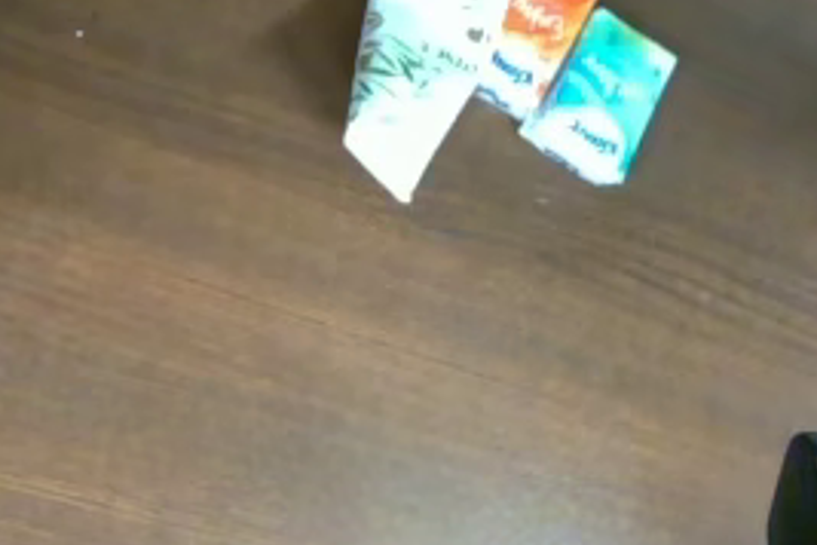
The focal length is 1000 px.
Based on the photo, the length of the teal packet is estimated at 7.7cm.
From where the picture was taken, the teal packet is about 48.8cm away.
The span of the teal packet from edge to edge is 4.8cm.
